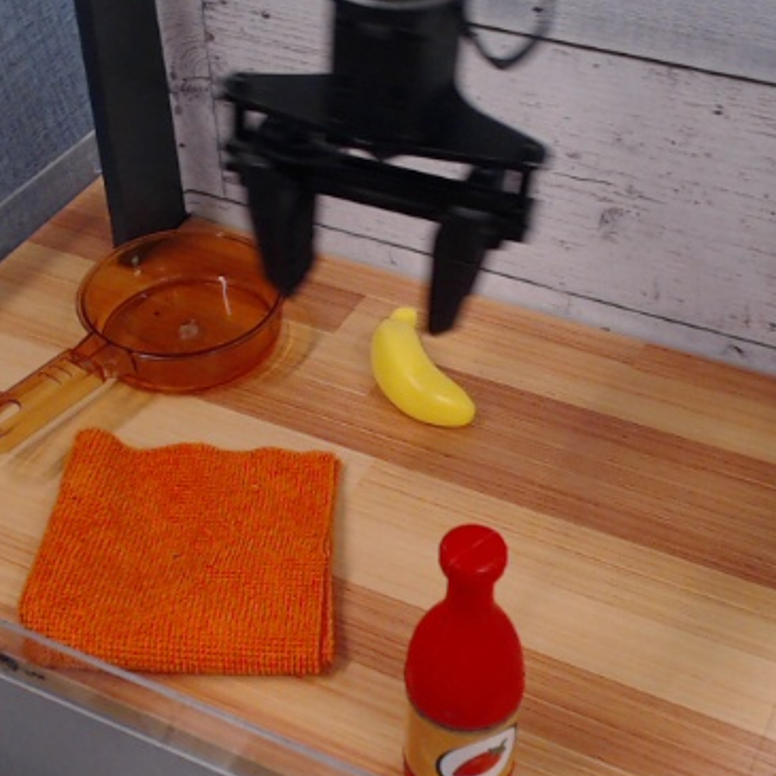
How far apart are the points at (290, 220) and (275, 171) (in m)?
0.020
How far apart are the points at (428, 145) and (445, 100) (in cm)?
2.7
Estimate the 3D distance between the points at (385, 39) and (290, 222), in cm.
7.4
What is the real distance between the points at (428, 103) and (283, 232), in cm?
6.4
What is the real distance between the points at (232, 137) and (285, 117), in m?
0.028
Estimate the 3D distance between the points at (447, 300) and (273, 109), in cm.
7.9
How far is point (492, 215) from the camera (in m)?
0.393
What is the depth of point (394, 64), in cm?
36.4
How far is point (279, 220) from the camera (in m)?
0.410
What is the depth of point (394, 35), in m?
0.358
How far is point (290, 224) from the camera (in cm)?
41.6
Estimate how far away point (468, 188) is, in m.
0.390
